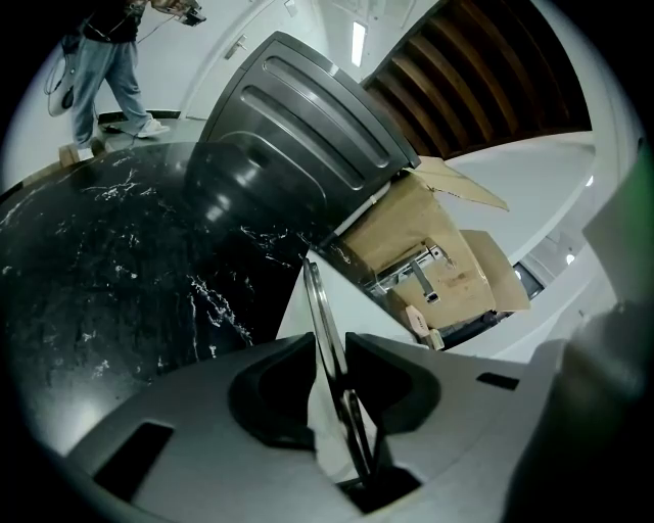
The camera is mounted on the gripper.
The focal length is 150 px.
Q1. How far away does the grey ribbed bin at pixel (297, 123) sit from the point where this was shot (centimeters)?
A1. 30.2 centimeters

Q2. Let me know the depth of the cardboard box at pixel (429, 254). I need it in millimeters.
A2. 313 millimeters

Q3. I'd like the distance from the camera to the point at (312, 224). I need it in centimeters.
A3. 30.9 centimeters

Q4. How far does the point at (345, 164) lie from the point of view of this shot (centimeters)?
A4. 37.2 centimeters

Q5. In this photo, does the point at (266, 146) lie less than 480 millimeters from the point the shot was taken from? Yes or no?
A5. yes

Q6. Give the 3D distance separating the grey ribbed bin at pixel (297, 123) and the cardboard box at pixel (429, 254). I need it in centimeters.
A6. 44.5 centimeters

